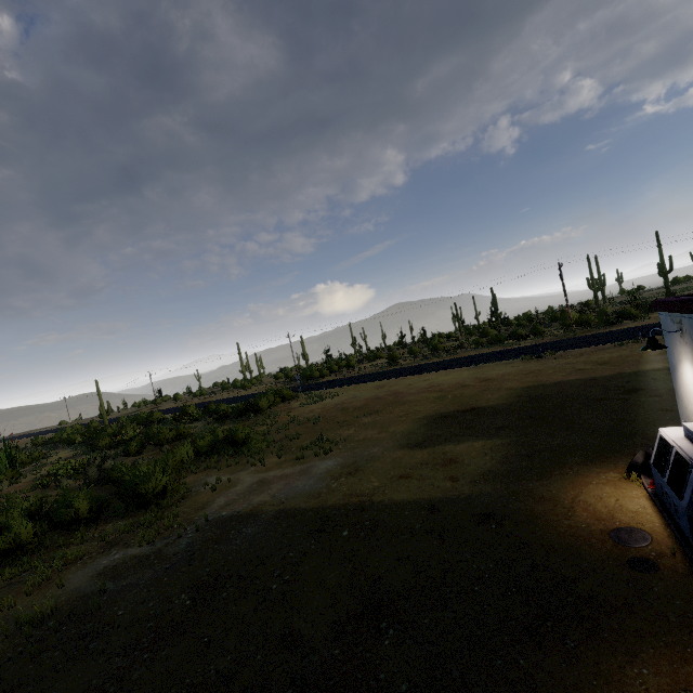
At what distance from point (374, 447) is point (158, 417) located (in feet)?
135

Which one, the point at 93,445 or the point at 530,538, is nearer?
the point at 530,538

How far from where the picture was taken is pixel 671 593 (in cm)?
548

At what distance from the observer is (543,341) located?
125ft

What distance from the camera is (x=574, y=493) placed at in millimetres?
8898

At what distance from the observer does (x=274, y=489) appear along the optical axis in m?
14.7

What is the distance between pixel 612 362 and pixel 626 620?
69.4ft

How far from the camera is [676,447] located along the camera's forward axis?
6875 millimetres

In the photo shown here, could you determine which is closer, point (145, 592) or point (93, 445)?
point (145, 592)

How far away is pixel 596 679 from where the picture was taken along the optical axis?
15.0 ft

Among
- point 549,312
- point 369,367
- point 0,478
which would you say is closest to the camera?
point 0,478

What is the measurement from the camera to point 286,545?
10023 millimetres

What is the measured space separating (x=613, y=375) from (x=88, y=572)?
25.2 m

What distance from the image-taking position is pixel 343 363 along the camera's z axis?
6366 centimetres

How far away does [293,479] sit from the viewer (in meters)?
15.4

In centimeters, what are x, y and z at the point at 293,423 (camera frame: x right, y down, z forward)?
(-406, 599, 2681)

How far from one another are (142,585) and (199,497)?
6.30 metres

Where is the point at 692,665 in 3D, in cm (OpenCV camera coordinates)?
(445, 410, 445)

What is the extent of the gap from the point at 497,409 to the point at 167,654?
53.0ft

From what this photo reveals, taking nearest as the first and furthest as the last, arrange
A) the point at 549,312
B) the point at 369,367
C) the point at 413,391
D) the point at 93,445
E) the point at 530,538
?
the point at 530,538 → the point at 413,391 → the point at 93,445 → the point at 369,367 → the point at 549,312

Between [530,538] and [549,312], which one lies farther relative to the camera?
[549,312]

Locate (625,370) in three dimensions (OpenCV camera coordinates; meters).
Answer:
(15.58, 1.36, 19.36)

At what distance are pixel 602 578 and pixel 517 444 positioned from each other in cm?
714
